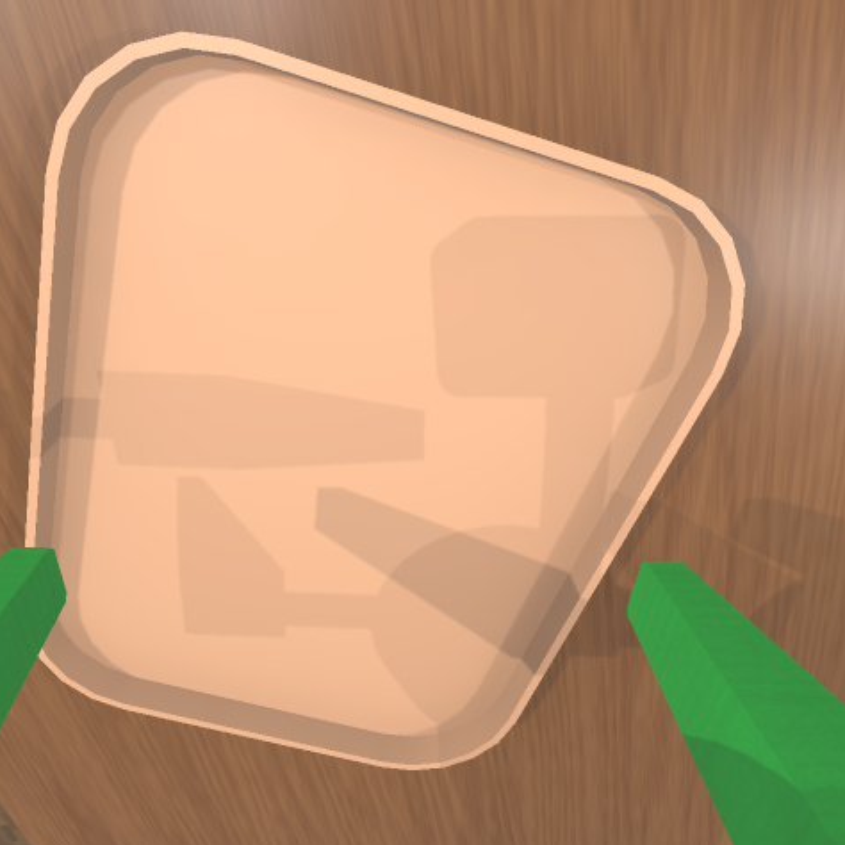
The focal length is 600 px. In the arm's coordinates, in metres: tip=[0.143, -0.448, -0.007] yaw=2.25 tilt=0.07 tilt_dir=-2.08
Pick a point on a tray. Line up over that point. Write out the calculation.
Tray: pixel (346, 396)
Spot straight below the gripper: (356, 447)
Error right in the picture ≈ -0.002 m
Error up in the picture ≈ 0.015 m
Picture right, in the arm's axes = (cos(yaw), sin(yaw)) = (cos(2.25), sin(2.25)) = (-0.628, 0.778)
Picture up, in the arm's axes = (-sin(yaw), cos(yaw)) = (-0.778, -0.628)
Move = error right × picture right + error up × picture up = -0.002 × (-0.628, 0.778) + 0.015 × (-0.778, -0.628) = (-0.010, -0.011) m
New position = tip + move = (0.143, -0.448) + (-0.010, -0.011) = (0.133, -0.459) m
Length of the move = √((-0.010)² + (-0.011)²) = 0.015 m
Already lined up (within 0.02 m)? 0.015 < 0.02, so yes
